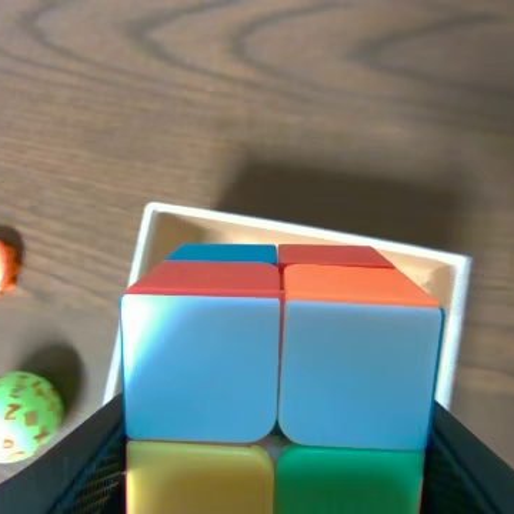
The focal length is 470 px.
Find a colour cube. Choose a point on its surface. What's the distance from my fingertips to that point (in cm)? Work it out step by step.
Where the fingertips would meet: pixel (273, 425), depth ≈ 9.5 cm
Colour cube: pixel (283, 336), depth ≈ 7.2 cm
Forward = object depth - fingertip depth = 7.2 - 9.5 = -2.3 cm
Right of the fingertips ≈ 0.2 cm
Down from the fingertips ≈ -2.2 cm
Total distance = sqrt(forward^2 + right^2 + down^2) = sqrt((-2.3)^2 + 0.2^2 + (-2.2)^2) = 3.2 cm
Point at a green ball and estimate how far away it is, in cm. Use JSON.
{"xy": [13, 411], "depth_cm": 32.9}
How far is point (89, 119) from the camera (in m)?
0.405
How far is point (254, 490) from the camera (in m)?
0.076
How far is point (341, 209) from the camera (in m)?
0.361
